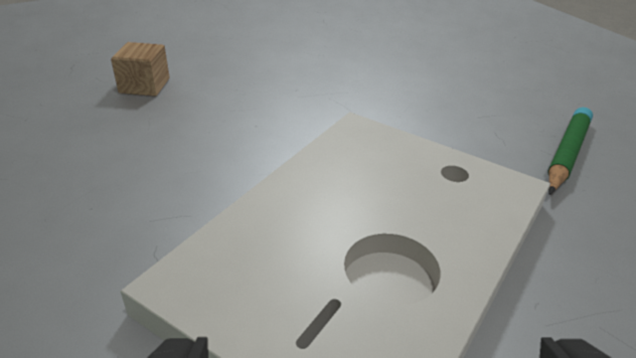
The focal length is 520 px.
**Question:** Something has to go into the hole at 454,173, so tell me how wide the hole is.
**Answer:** 0.017 m

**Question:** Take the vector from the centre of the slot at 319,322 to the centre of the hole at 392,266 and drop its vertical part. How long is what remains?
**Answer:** 0.050 m

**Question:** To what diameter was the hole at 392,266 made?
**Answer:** 0.048 m

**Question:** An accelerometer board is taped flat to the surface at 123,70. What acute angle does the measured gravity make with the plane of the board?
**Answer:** 0 deg

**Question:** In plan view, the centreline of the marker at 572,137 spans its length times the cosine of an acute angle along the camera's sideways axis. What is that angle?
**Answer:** 58 deg

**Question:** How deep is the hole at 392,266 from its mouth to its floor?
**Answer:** 0.014 m

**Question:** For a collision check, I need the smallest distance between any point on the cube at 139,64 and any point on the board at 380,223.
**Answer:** 0.153 m

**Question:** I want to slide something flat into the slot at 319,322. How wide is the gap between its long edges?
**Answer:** 0.006 m

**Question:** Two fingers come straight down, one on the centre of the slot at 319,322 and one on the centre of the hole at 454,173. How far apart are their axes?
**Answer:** 0.141 m

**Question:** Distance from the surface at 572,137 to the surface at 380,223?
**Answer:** 0.175 m

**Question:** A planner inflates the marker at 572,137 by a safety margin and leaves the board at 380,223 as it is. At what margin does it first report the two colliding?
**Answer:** 0.004 m

